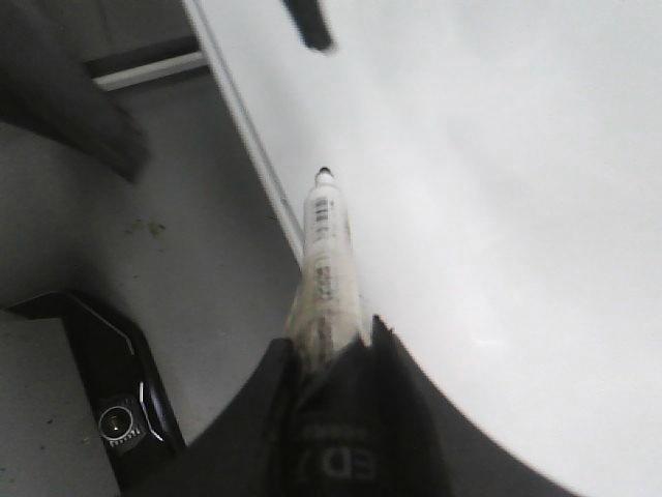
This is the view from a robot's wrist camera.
Q1. For this image, determine the depth of pixel 28,281. Tell me briefly.
A1. About 40.3 inches.

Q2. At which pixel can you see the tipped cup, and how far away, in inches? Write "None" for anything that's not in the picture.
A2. None

Q3. From where this photo was taken, how far away is pixel 449,89? Tell me briefly.
A3. Roughly 12.5 inches from the viewpoint.

Q4. Find the marker. Give the pixel, then the depth in inches. Write "None" for anything that's not in the picture.
A4. 328,270, 5.3 inches

